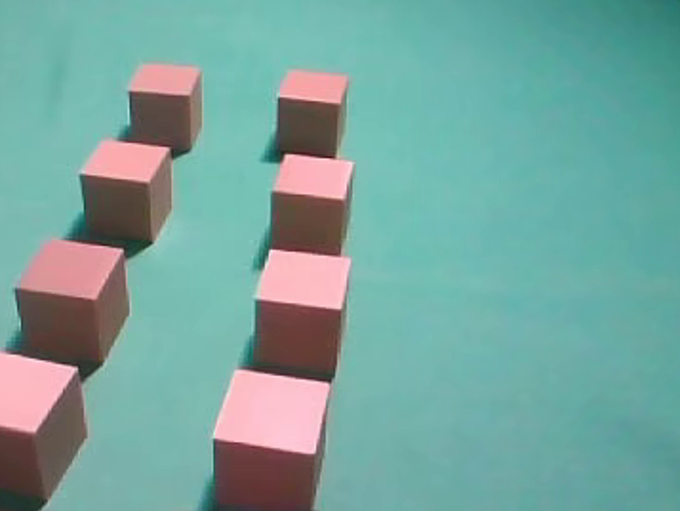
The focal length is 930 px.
Is the separation between the cubes at pixel (269, 439) and the camera under 600 mm? Reply YES or NO.
=> YES.
checking depth order, the point at (661, 441) or the point at (294, 460) nearer the camera?
=> I'd say the point at (294, 460).
What's the as-the-crow-flies distance from the point at (673, 216) to the cubes at pixel (269, 439)?
=> The distance is about 253 mm.
What depth does the camera see the point at (541, 147) at?
=> 479 mm from the camera.
how far away is the point at (610, 321) from the camera in this shot
=> The point at (610, 321) sits about 368 mm away.
How much is the distance from the point at (174, 492) to the point at (661, 441)?
=> Around 162 mm, point to point.
I want to know how far the point at (610, 321) is from the point at (541, 147).
=> Around 136 mm.
